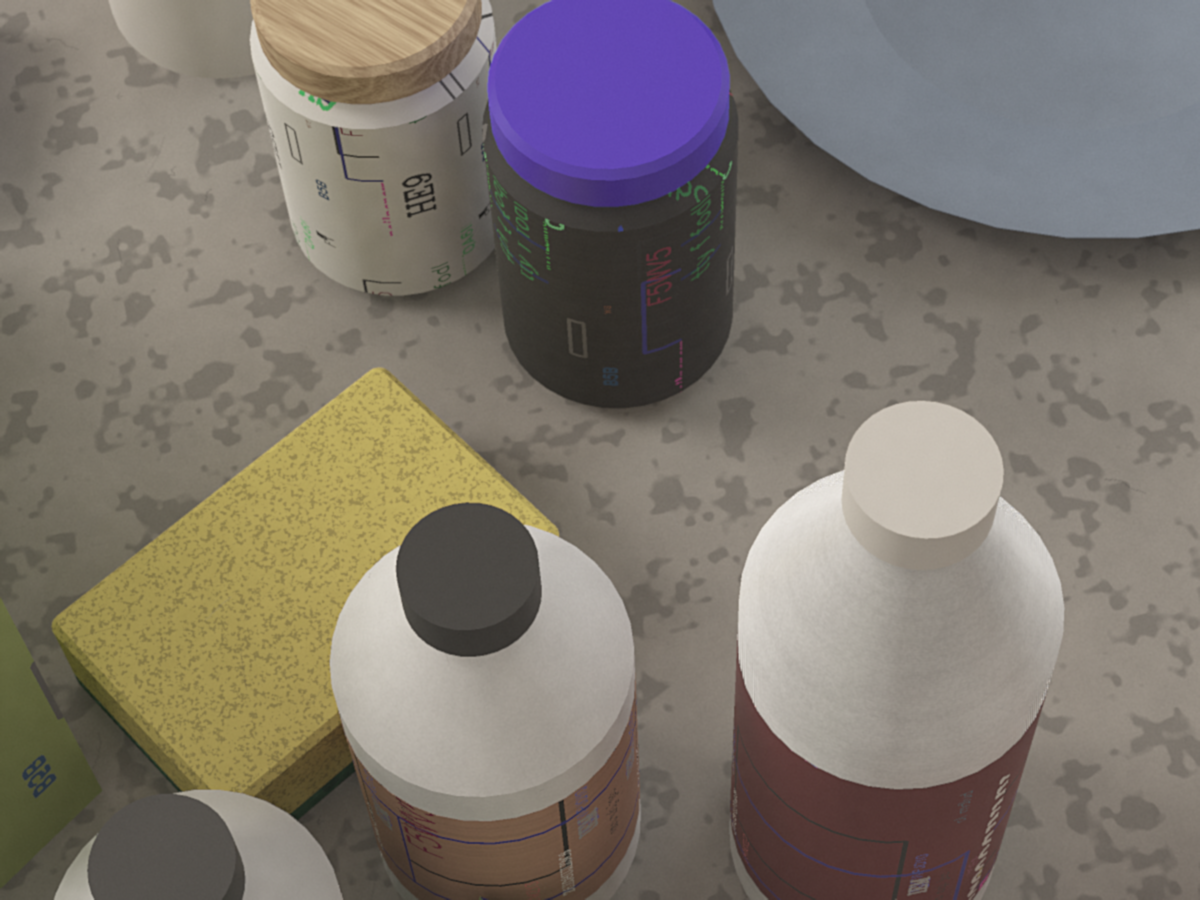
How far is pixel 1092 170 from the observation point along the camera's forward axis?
729mm

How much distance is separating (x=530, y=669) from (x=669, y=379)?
0.573ft

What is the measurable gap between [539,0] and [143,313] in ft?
0.528

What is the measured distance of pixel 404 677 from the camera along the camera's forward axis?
538 millimetres

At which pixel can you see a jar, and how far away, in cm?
[613, 197], 61.7 cm

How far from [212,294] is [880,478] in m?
0.308

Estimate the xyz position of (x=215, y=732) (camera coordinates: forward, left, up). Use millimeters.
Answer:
(623, 96, -70)

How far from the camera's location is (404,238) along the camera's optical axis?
69.6 cm

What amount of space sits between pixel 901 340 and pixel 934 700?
22.8 centimetres

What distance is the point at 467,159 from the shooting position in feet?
2.236

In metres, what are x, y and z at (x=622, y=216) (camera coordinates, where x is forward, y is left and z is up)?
(0.624, -0.006, 0.058)

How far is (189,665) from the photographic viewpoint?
0.632 meters

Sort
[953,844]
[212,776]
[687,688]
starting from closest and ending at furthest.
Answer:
1. [953,844]
2. [212,776]
3. [687,688]

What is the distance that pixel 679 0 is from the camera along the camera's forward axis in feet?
2.557

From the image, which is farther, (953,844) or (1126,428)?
(1126,428)

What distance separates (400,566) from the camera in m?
0.523

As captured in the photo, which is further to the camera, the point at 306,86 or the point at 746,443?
the point at 746,443

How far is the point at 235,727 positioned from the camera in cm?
62.4
